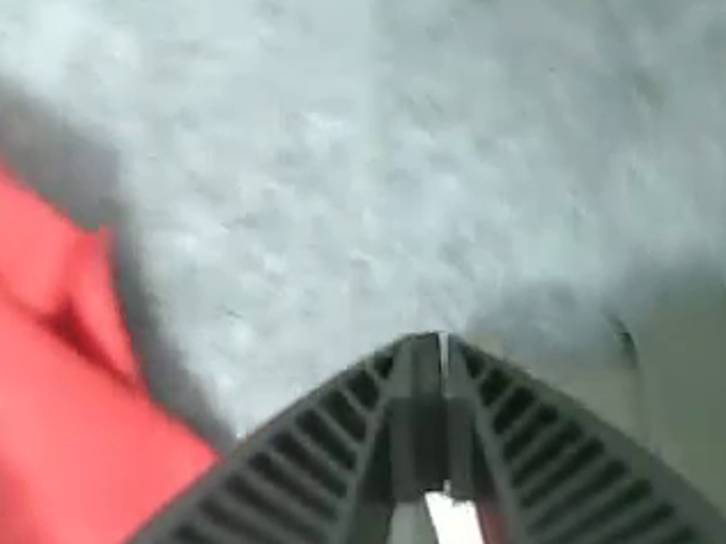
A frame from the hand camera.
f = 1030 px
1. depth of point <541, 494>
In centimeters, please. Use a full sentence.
Measured from the camera, point <541, 494> is 10.0 centimeters away.
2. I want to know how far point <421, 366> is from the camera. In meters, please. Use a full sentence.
Measured from the camera, point <421, 366> is 0.126 meters away.
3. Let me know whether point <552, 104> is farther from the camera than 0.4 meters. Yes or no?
No
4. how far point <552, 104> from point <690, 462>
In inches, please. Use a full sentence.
The segment joining point <552, 104> and point <690, 462> has a length of 2.8 inches.
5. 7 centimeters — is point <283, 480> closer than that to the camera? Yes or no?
No
